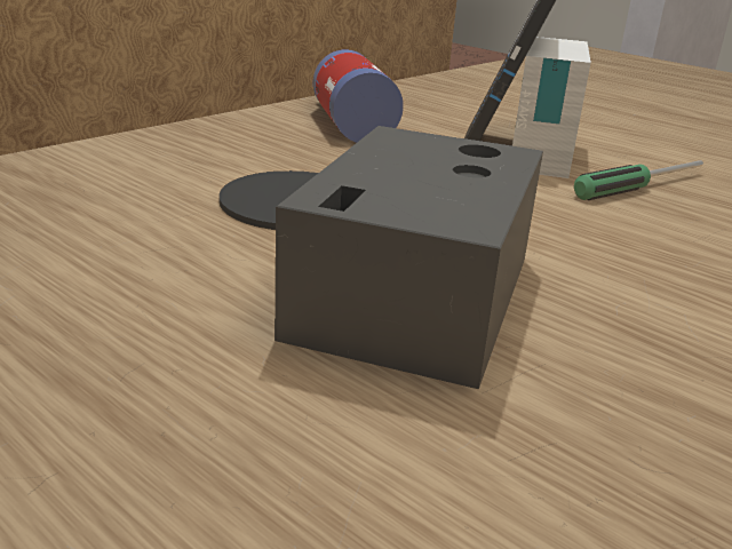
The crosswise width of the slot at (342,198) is 1 centimetre.
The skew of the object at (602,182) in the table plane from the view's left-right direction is 34°.
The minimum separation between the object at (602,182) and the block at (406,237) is 10 centimetres.
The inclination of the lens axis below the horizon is 27°.
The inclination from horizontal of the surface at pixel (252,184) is 0°.
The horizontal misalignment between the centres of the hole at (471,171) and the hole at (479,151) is 3 centimetres.
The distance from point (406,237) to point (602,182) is 24 centimetres.
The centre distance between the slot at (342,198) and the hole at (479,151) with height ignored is 9 centimetres.
